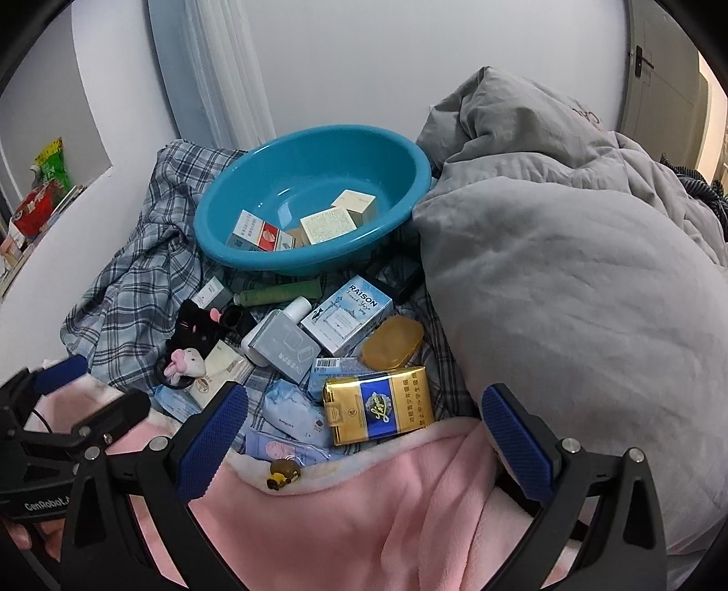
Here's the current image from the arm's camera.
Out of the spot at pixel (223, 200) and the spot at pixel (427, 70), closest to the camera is the spot at pixel (223, 200).
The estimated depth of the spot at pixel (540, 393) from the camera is 4.4 inches.
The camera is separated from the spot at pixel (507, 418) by 3.1 inches.
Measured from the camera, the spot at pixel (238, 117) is 26.5 inches away.
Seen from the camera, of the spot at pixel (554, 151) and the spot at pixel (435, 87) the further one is the spot at pixel (435, 87).
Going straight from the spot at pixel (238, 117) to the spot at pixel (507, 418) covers 38.1 inches.
